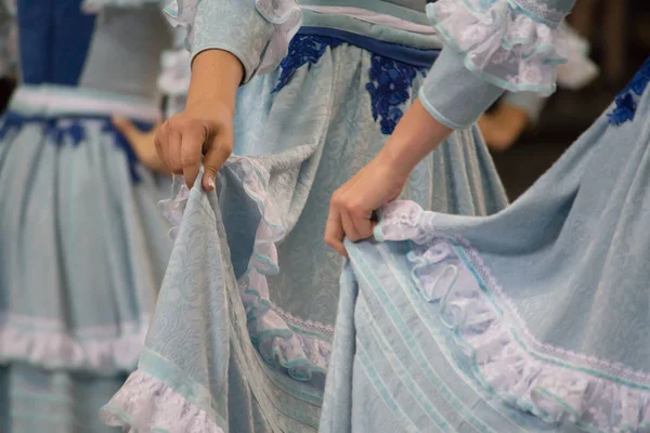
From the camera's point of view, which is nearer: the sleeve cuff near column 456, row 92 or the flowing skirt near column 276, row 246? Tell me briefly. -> the sleeve cuff
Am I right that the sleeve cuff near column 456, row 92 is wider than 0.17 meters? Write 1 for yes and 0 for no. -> 0
